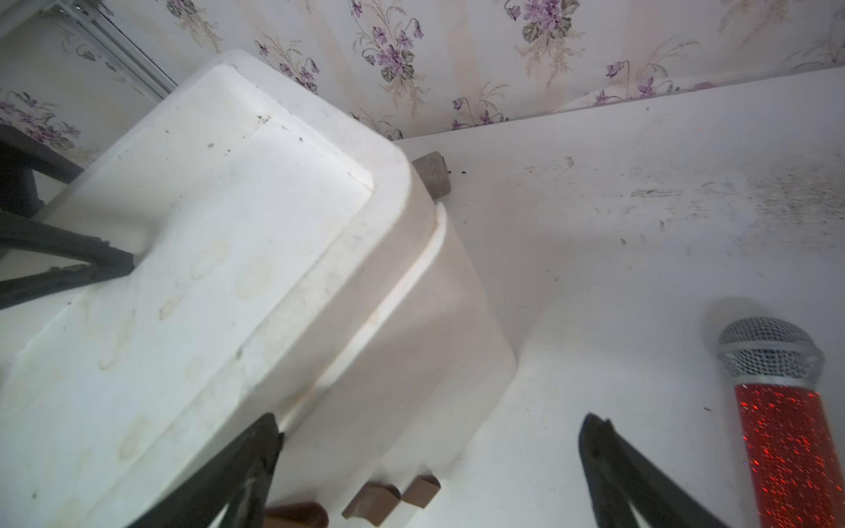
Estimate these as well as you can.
Operator: Which direction, left or right, aligns the end effector with the microphone?
[1] left
[2] right
Robot: [2] right
Operator: Is the microphone still farther away than 5 cm along the line the tool tip is pointing?
[1] Yes
[2] No
Robot: [1] Yes
